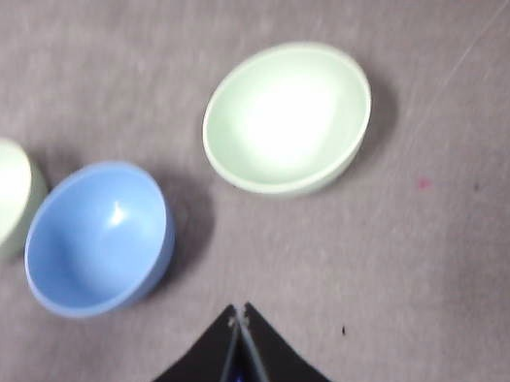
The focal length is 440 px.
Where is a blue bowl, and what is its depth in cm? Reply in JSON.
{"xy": [99, 238], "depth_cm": 43.1}
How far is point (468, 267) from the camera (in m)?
0.32
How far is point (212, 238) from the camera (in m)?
0.40
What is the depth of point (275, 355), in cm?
9.8
